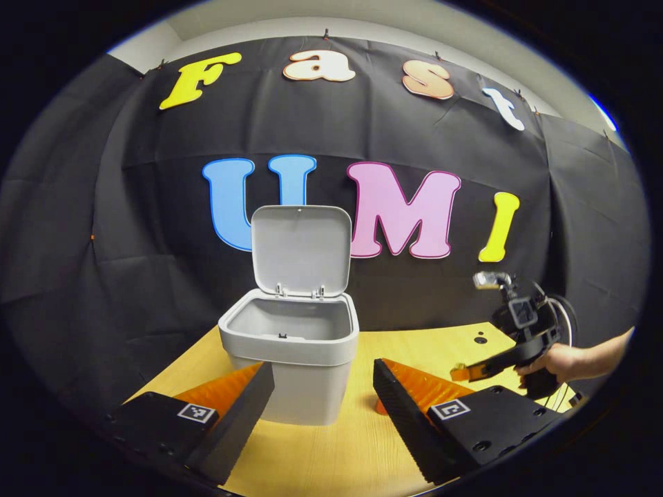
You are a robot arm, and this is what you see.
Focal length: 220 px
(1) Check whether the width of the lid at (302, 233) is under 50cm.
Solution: Yes
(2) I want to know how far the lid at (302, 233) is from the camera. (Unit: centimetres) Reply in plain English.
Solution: Relative to the camera, the lid at (302, 233) sits at a depth of 42.9cm.
